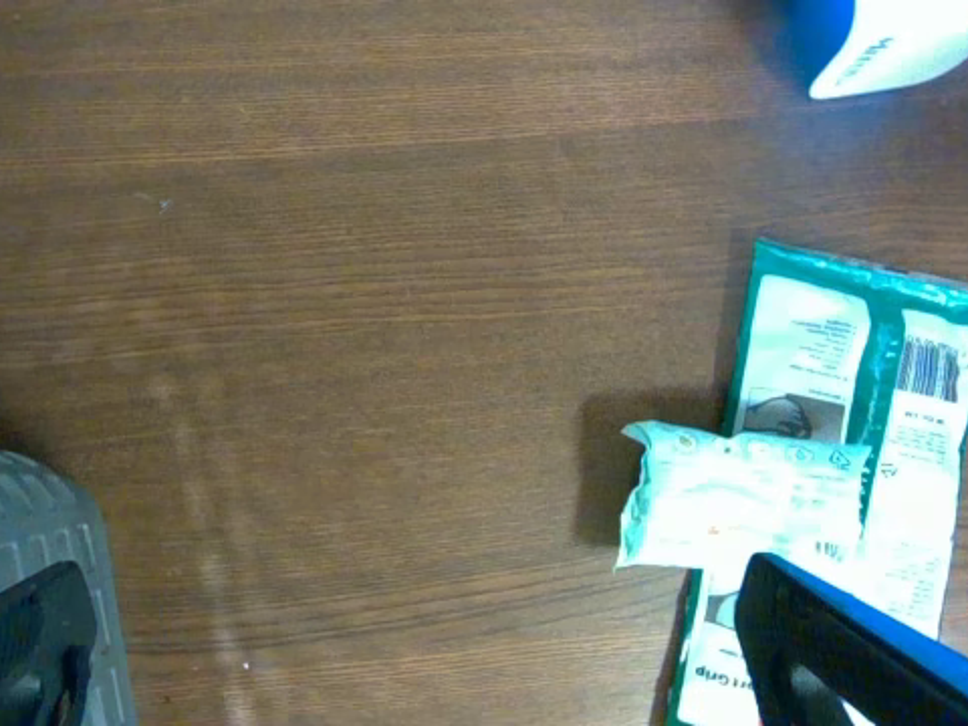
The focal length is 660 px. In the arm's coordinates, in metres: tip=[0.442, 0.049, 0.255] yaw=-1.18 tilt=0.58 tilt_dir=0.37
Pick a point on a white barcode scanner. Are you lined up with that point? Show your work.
White barcode scanner: pixel (882, 43)
Spot straight below the gripper: (410, 486)
Gap right in the image ≈ 0.245 m
Gap up in the image ≈ 0.232 m
Image right, in the arm's axes = (cos(yaw), sin(yaw)) = (cos(-1.18), sin(-1.18)) = (0.381, -0.925)
Image up, in the arm's axes = (-sin(yaw), cos(yaw)) = (0.925, 0.381)
Move = gap right · image right + gap up · image up = 0.245 · (0.381, -0.925) + 0.232 · (0.925, 0.381) = (0.308, -0.138) m
Goal = tip + move = (0.442, 0.049) + (0.308, -0.138) = (0.750, -0.089) m
Distance to move = √(0.308² + (-0.138)²) = 0.338 m
Lined up (within 0.02 m)? 0.338 ≥ 0.02, so no
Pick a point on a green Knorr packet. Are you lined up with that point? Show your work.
Green Knorr packet: pixel (868, 333)
Spot straight below the gripper: (410, 486)
Gap right in the image ≈ 0.251 m
Gap up in the image ≈ 0.084 m
Image right, in the arm's axes = (cos(yaw), sin(yaw)) = (cos(-1.18), sin(-1.18)) = (0.381, -0.925)
Image up, in the arm's axes = (-sin(yaw), cos(yaw)) = (0.925, 0.381)
Move = gap right · image right + gap up · image up = 0.251 · (0.381, -0.925) + 0.084 · (0.925, 0.381) = (0.173, -0.200) m
Goal = tip + move = (0.442, 0.049) + (0.173, -0.200) = (0.615, -0.151) m
Distance to move = √(0.173² + (-0.200)²) = 0.264 m
Lined up (within 0.02 m)? 0.264 ≥ 0.02, so no
